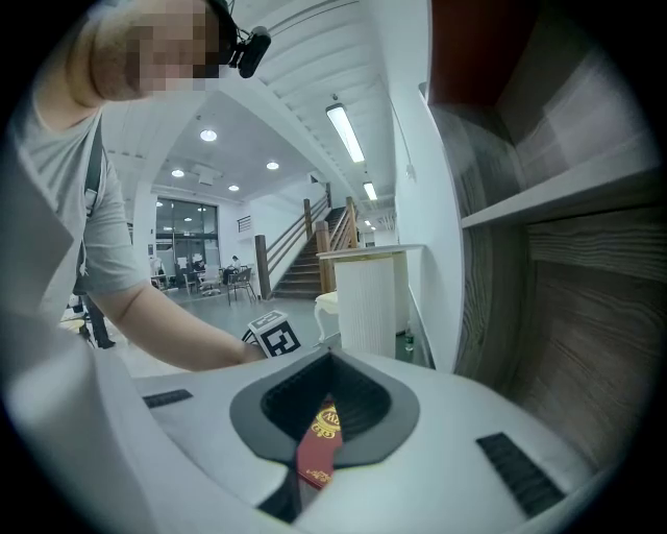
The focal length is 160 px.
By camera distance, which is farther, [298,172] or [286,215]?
[298,172]

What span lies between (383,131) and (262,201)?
303.3 centimetres

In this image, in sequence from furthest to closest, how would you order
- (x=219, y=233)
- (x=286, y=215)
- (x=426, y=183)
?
(x=219, y=233) > (x=286, y=215) > (x=426, y=183)

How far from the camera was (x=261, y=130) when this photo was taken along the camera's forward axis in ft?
13.65

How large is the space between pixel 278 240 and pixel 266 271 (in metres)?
0.97

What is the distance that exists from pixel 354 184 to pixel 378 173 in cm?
79.9

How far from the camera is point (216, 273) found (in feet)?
14.79

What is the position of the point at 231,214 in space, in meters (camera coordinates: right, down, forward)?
(-6.251, -3.481, 8.757)

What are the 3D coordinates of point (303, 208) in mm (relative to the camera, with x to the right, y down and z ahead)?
(-950, -2179, 5361)

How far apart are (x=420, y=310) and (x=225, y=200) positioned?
1124.2 centimetres

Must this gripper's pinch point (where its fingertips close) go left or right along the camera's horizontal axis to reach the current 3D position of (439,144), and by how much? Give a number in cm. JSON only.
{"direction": "right", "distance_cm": 47.0}

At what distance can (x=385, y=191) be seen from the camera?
4780 millimetres

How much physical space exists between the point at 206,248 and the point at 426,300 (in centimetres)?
1069.9

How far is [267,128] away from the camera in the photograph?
4.11 meters

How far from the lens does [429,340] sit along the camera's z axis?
98.2cm

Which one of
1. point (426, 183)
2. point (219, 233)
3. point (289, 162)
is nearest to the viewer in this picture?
point (426, 183)

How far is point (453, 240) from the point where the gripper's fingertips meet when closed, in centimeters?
70.4

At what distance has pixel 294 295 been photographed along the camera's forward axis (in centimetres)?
340.5

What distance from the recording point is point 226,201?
844.0 cm

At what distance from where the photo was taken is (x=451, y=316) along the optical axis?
0.59 m

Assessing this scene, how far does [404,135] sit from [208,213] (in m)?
10.79

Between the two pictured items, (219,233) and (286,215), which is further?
(219,233)

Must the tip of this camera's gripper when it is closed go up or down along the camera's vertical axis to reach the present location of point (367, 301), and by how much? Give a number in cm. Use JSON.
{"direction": "down", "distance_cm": 12.0}

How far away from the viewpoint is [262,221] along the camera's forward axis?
11.520 feet

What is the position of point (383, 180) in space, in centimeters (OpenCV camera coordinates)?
(151.7, -254.6, 407.4)

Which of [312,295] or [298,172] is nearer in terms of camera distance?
[312,295]

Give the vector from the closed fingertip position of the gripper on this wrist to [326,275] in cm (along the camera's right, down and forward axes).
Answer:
(-5.9, 6.7, 264.8)
